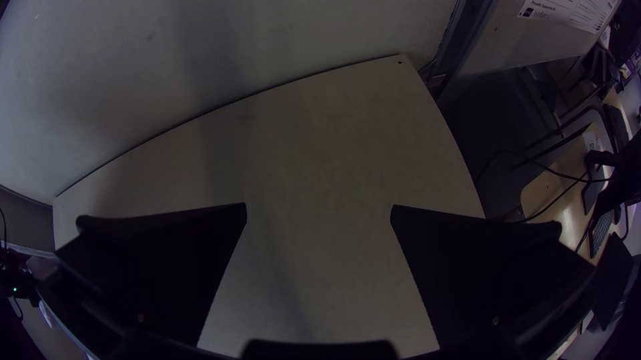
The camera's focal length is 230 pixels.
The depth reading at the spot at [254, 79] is 36.5 cm.
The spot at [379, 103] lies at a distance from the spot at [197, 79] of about 29.7 cm.
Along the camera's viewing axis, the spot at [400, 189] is 30.8 cm out.
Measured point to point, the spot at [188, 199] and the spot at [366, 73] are 37.1 cm apart.
